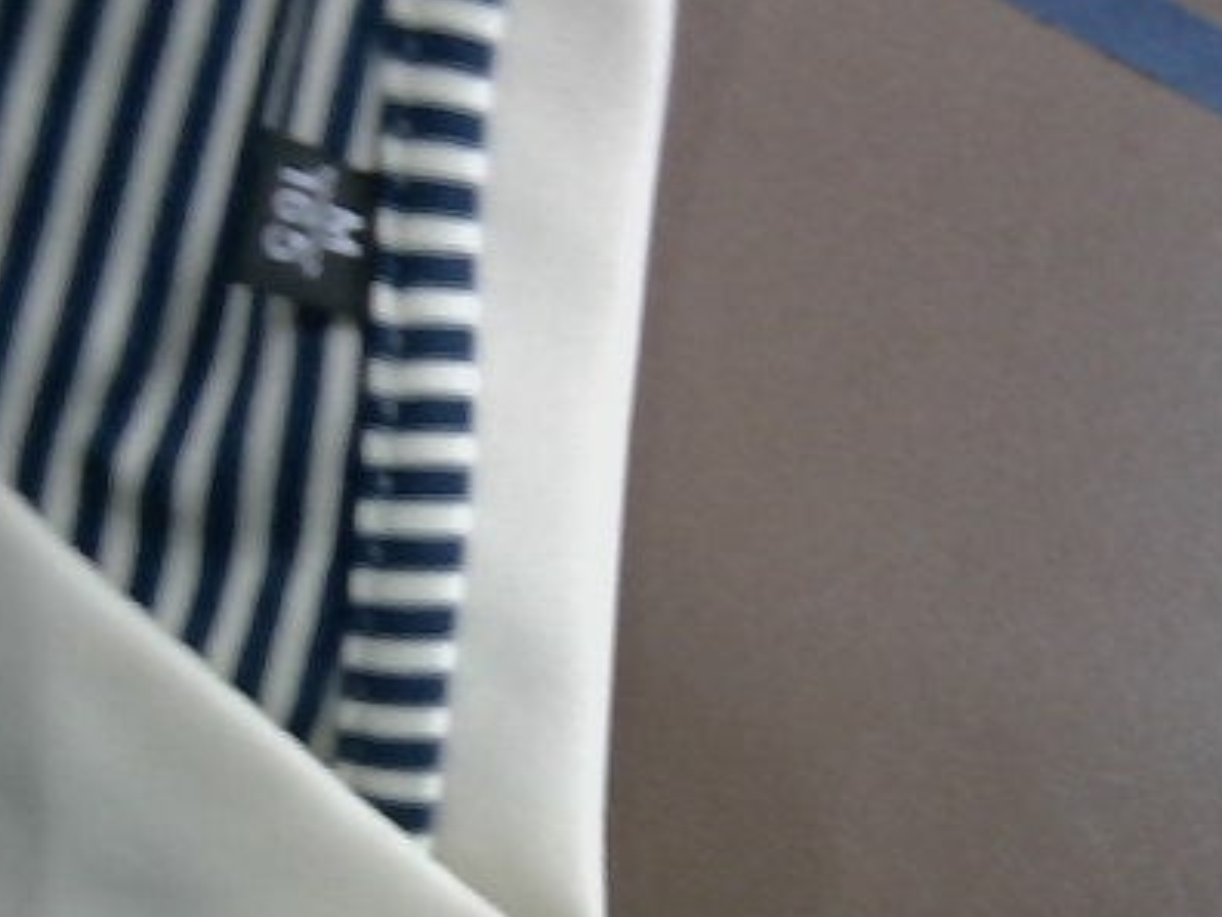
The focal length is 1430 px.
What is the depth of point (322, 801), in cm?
13.5
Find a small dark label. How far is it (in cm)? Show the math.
Location: (307, 226)
Edges: (297, 300), (320, 153)
Span in the image = sqrt((320 - 297)^2 + (300 - 153)^2) = 149 px
Physical span: about 1.3 cm
Depth = focal length * physical span / span in the image = 1430 * 1.3 / 149 = 12.5 cm
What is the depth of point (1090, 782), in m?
0.183
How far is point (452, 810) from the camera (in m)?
0.142
